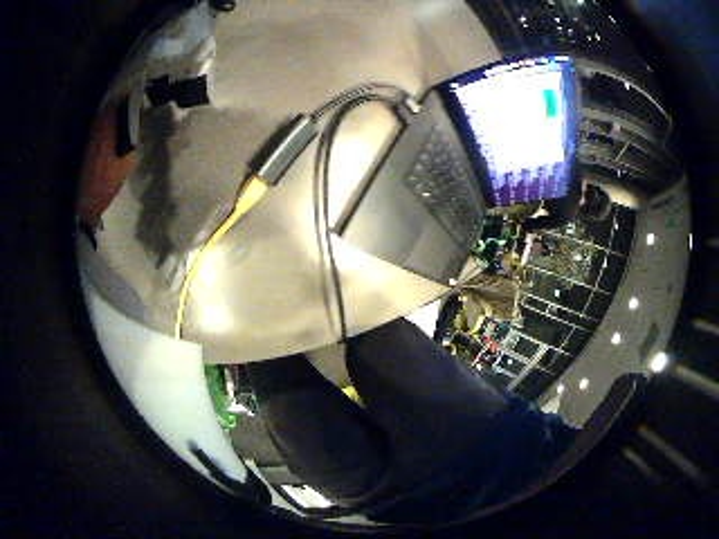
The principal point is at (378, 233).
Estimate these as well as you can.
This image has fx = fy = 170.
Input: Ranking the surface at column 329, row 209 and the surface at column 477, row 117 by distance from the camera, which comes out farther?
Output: the surface at column 477, row 117
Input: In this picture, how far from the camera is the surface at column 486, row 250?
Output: 445 mm
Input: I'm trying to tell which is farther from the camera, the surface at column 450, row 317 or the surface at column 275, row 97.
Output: the surface at column 450, row 317
